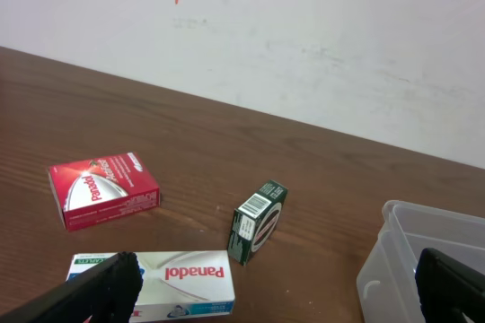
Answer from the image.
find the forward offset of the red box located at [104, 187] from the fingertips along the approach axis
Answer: Around 177 millimetres.
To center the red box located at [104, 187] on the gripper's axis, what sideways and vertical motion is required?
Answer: 166 millimetres to the left, 78 millimetres down.
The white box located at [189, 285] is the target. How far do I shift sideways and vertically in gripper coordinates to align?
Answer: 64 millimetres to the left, 116 millimetres down.
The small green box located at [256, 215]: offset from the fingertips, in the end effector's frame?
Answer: 13 millimetres to the left, 85 millimetres down, 141 millimetres forward.
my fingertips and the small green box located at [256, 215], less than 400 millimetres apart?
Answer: Yes.
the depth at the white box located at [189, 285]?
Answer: Around 228 millimetres.
